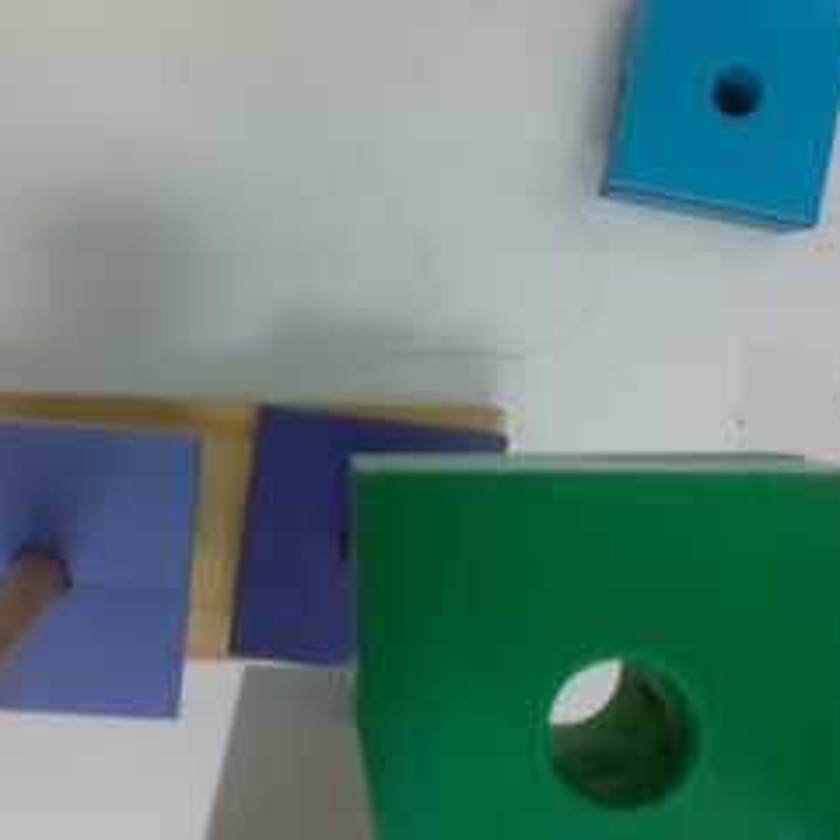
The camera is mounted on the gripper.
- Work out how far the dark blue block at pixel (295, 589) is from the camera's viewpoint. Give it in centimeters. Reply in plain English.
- Depth: 33.7 centimeters.
